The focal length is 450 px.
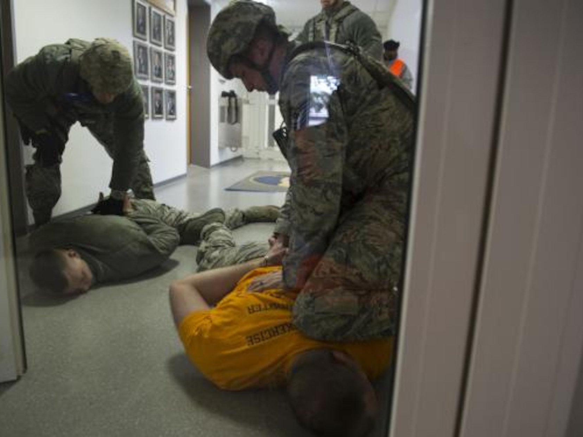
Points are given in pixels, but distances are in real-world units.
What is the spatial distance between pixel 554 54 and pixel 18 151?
5.76 feet

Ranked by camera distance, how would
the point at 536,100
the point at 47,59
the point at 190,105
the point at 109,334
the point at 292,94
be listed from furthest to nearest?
the point at 190,105, the point at 47,59, the point at 109,334, the point at 292,94, the point at 536,100

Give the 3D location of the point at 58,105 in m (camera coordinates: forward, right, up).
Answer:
(2.11, -1.12, 0.55)

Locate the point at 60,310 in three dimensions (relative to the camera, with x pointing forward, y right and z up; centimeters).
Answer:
(145, -77, -31)

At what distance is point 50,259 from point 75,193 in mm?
1047

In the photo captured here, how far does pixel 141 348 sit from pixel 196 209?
190 cm

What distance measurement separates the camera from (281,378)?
3.34ft

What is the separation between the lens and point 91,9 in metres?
2.83

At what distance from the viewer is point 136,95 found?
222 centimetres

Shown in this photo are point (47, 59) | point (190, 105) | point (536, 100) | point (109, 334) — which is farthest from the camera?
point (190, 105)

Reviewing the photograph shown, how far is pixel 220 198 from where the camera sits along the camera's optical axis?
11.5 ft

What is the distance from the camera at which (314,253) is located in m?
1.09

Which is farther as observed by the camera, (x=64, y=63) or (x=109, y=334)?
(x=64, y=63)

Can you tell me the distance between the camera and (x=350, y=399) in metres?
0.81

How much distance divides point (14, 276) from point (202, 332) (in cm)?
44

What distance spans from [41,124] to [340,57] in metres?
1.62

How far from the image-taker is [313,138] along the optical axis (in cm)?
104

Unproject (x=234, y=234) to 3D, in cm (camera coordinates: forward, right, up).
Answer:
(249, -32, -9)

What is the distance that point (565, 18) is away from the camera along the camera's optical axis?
0.38 m

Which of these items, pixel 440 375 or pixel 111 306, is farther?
pixel 111 306

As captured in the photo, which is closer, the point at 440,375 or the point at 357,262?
the point at 440,375

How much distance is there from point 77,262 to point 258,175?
290cm

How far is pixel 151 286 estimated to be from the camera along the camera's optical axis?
1.73 meters
